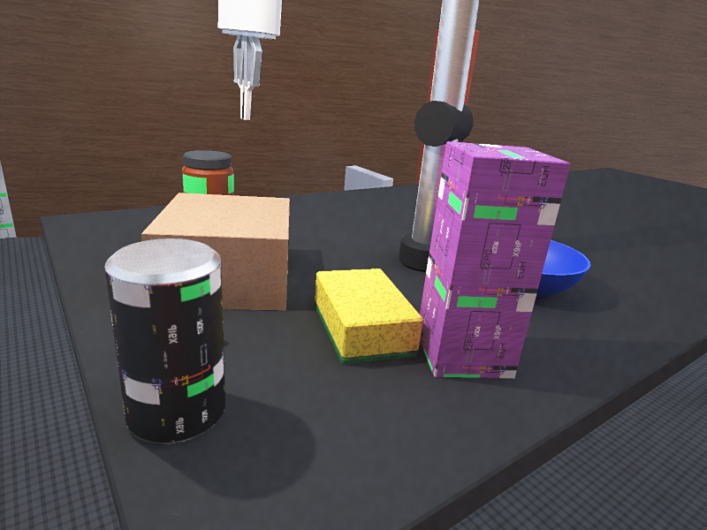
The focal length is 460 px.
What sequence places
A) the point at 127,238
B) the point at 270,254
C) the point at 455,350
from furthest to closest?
the point at 127,238 → the point at 270,254 → the point at 455,350

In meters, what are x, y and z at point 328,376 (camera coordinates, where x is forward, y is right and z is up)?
(0.384, -0.021, -0.093)

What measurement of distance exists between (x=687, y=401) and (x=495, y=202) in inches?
75.93

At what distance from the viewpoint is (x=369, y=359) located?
40.7cm

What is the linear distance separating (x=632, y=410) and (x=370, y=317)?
169.9cm

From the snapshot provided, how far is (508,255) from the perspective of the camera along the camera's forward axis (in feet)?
1.167

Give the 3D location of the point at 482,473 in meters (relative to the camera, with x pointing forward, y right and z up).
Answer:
(0.302, 0.084, -0.136)

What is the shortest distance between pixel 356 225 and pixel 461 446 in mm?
489

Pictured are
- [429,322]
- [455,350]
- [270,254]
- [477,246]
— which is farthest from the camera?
[270,254]

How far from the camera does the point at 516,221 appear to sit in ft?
1.132

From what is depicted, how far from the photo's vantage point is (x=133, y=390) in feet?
0.937

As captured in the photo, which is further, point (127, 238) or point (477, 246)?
point (127, 238)

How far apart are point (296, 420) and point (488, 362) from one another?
6.66 inches

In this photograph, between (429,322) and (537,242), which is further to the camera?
(429,322)

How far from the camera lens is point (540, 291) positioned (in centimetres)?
52.9

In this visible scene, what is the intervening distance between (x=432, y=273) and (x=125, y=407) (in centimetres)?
26.0

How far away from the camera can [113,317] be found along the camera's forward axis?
274 millimetres

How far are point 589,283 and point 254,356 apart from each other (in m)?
0.459

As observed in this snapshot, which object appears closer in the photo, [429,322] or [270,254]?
[429,322]

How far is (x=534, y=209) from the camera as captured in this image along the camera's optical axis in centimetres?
34.3

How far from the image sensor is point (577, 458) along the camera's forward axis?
1.441m

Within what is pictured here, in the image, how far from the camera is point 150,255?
11.03 inches

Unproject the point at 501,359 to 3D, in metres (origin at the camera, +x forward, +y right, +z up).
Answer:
(0.393, 0.126, -0.080)
